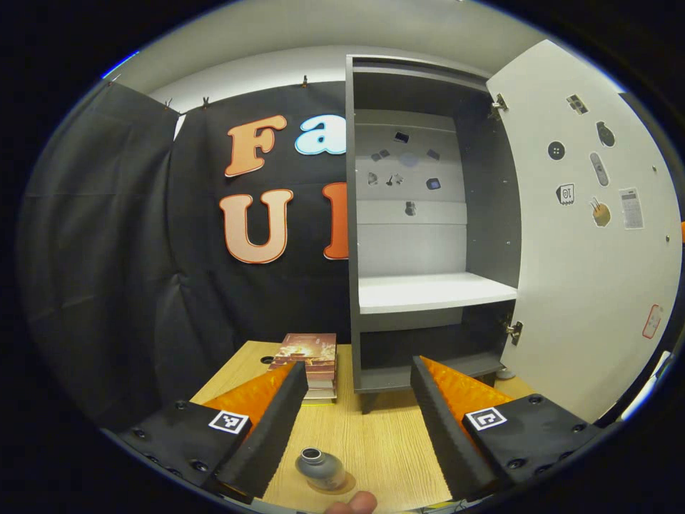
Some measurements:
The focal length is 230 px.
**Question:** So how far away from us is pixel <465, 116> in this picture (inches)? No need to be exact. Return JSON.
**Answer:** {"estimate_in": 21}

**Question:** Is the wooden worktop located at <377, 435> at a shallower depth than the open grey cabinet located at <427, 235>? Return JSON.
**Answer:** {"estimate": true}

**Question:** Tell me how far into the scene pixel <348, 390> sits, measured from the camera. Use inches. No need to be exact. Return JSON.
**Answer:** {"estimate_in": 22}

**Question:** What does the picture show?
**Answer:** A gripper's two jaws reach over a wooden surface with a grey cabinet, a stack of books and a small bottle, in front of a black curtain with large letters.

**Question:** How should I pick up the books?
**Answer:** Support the stack from underneath.

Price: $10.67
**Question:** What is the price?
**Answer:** $10.67

**Question:** What's the z-distance of pixel <511, 360> from the camera (inches)? No need to be exact. Return JSON.
**Answer:** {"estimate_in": 14}

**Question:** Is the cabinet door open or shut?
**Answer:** The cabinet door is open.

